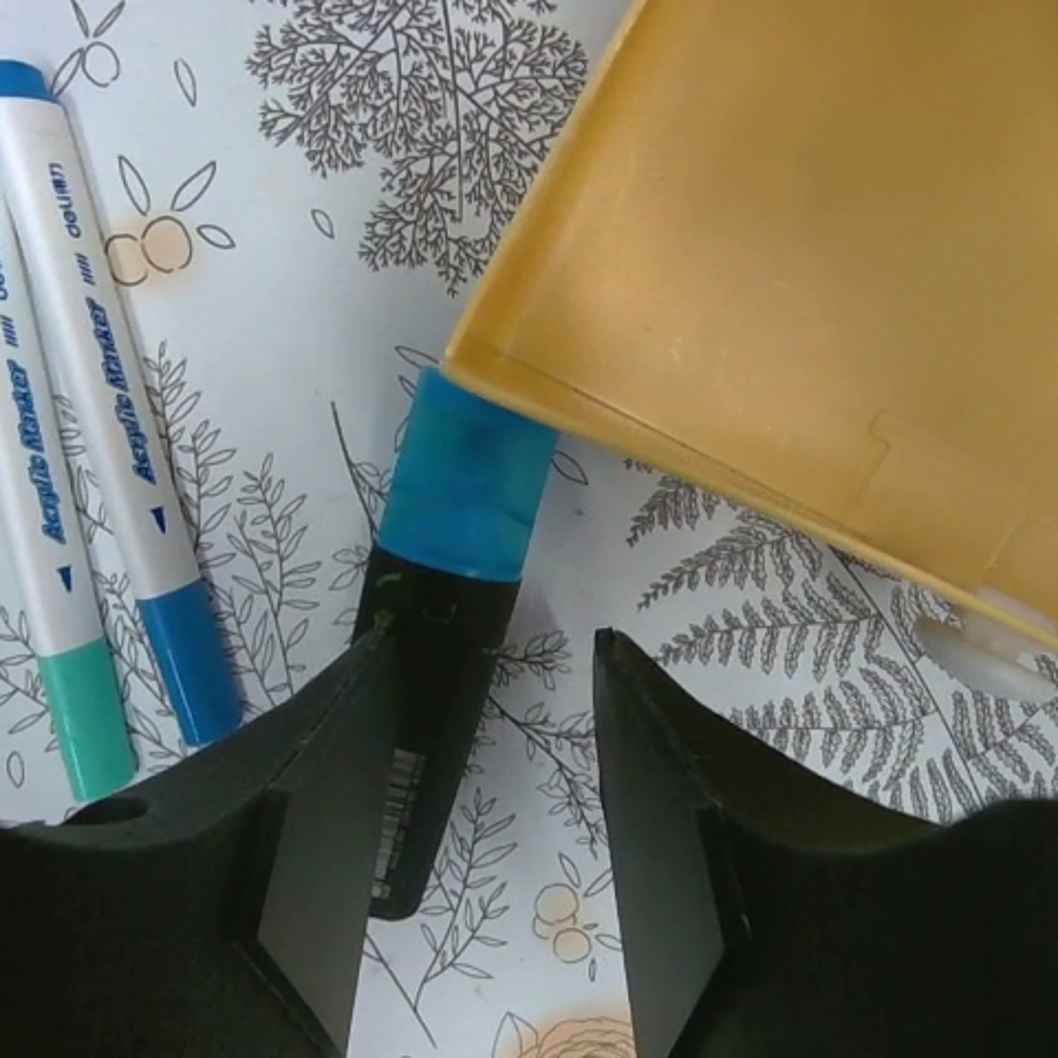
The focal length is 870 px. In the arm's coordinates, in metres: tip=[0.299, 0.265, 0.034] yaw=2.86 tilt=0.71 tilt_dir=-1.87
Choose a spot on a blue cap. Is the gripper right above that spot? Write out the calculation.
Blue cap: pixel (452, 552)
Where the gripper would land: (493, 645)
Offset right in the picture ~ -0.007 m
Offset up in the picture ~ 0.017 m
Picture right, in the arm's axes = (cos(yaw), sin(yaw)) = (cos(2.86), sin(2.86)) = (-0.961, 0.278)
Picture up, in the arm's axes = (-sin(yaw), cos(yaw)) = (-0.278, -0.961)
Move = offset right * picture right + offset up * picture up = -0.007 * (-0.961, 0.278) + 0.017 * (-0.278, -0.961) = (0.002, -0.018) m
Goal = tip + move = (0.299, 0.265) + (0.002, -0.018) = (0.301, 0.247) m
Distance to move = sqrt(0.002**2 + (-0.018)**2) = 0.018 m
Lined up (within 0.02 m)? 0.018 < 0.02, so yes
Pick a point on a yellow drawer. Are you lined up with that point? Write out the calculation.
Yellow drawer: pixel (854, 287)
Where the gripper would land: (493, 645)
Offset right in the picture ~ 0.065 m
Offset up in the picture ~ 0.063 m
Picture right, in the arm's axes = (cos(yaw), sin(yaw)) = (cos(2.86), sin(2.86)) = (-0.961, 0.278)
Picture up, in the arm's axes = (-sin(yaw), cos(yaw)) = (-0.278, -0.961)
Move = offset right * picture right + offset up * picture up = 0.065 * (-0.961, 0.278) + 0.063 * (-0.278, -0.961) = (-0.080, -0.042) m
Goal = tip + move = (0.299, 0.265) + (-0.080, -0.042) = (0.219, 0.223) m
Distance to move = sqrt((-0.080)**2 + (-0.042)**2) = 0.090 m
Lined up (within 0.02 m)? 0.090 >= 0.02, so no
